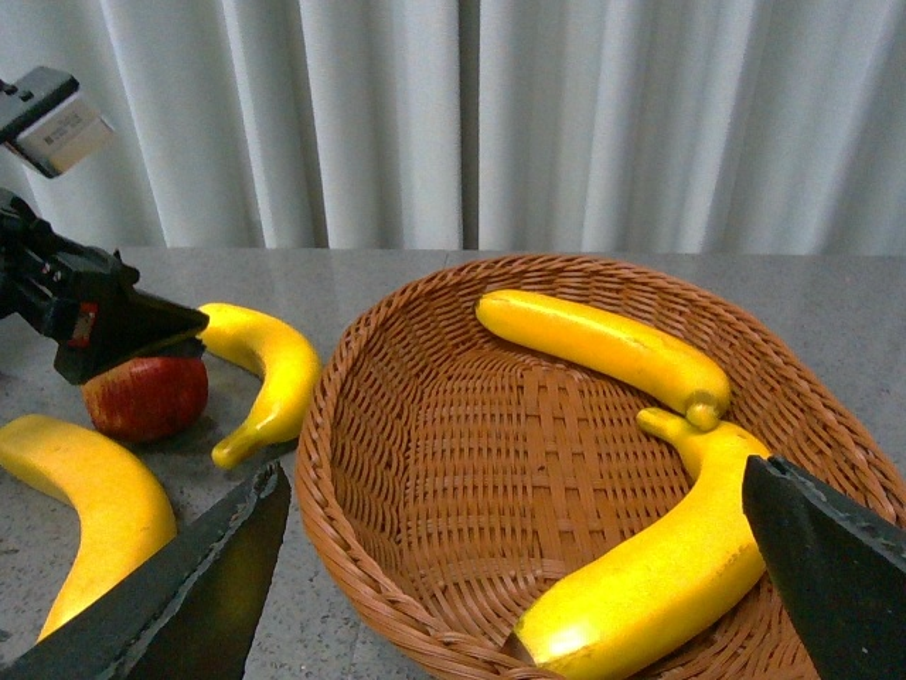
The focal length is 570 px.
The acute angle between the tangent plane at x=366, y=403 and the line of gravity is 26°.
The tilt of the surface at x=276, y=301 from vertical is 90°.
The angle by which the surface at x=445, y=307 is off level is 70°.
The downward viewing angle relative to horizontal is 30°.
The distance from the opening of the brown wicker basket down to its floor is 0.06 metres.
